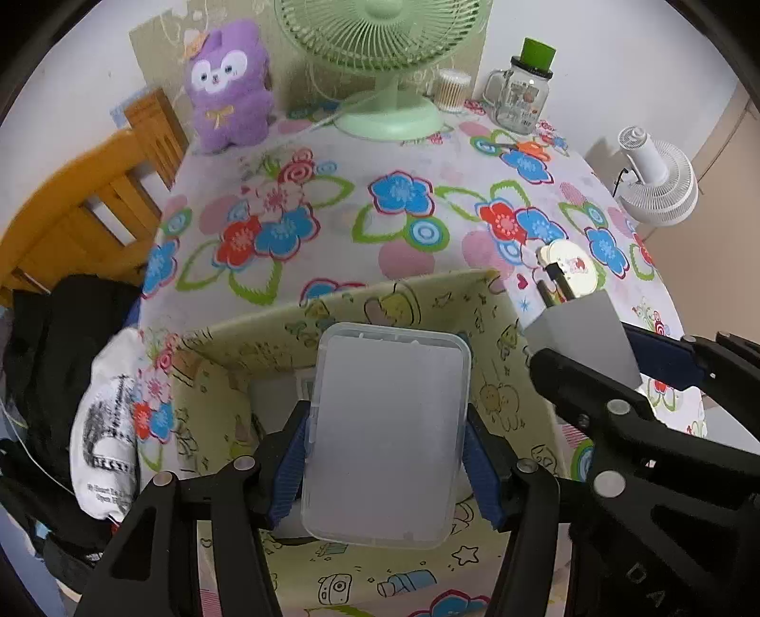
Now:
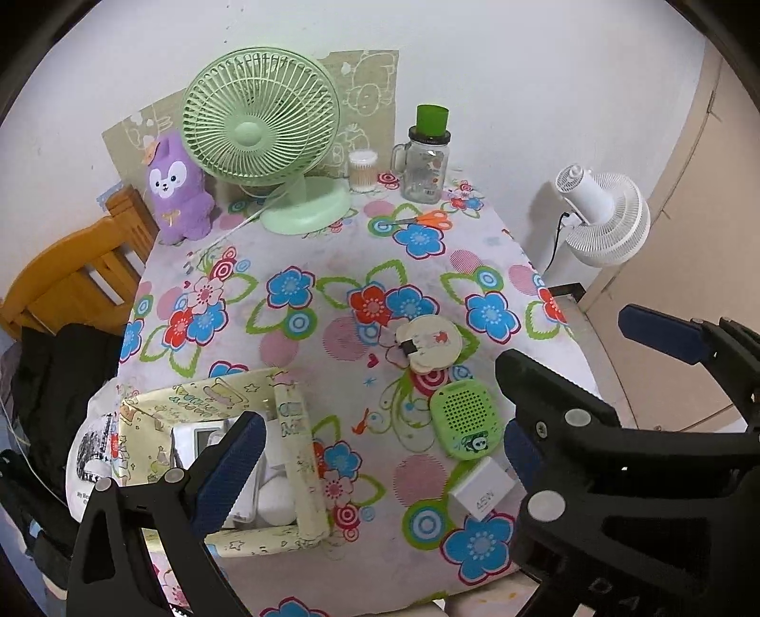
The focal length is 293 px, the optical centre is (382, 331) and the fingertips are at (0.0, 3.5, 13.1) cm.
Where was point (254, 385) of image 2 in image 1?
[450, 296]
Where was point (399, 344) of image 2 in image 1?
[544, 266]
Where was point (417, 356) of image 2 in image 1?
[566, 280]
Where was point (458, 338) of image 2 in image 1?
[592, 267]
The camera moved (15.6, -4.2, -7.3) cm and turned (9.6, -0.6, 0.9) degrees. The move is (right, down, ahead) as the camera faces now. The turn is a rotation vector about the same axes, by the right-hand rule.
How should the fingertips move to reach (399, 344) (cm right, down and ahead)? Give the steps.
In image 1: (544, 266)
Lens distortion: too large to triangulate
Estimated depth ≈ 35.3 cm
Right of the camera = (x − centre x) × depth / focal length = (399 − 382) × 35.3 / 293 = 2.0 cm
Down from the camera = (y − centre y) × depth / focal length = (344 − 331) × 35.3 / 293 = 1.6 cm
Offset = (right, down, depth) − fingertips = (2.0, 1.6, 35.3) − (0.0, 3.5, 13.1) = (2.0, -1.9, 22.2) cm
Between the fingers? no
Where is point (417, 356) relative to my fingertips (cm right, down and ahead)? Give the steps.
In image 1: (566, 280)
Lens distortion: too large to triangulate
Estimated depth ≈ 34.0 cm
Right of the camera = (x − centre x) × depth / focal length = (417 − 382) × 34.0 / 293 = 4.1 cm
Down from the camera = (y − centre y) × depth / focal length = (356 − 331) × 34.0 / 293 = 2.9 cm
Offset = (right, down, depth) − fingertips = (4.1, 2.9, 34.0) − (0.0, 3.5, 13.1) = (4.1, -0.6, 20.9) cm
Between the fingers? no
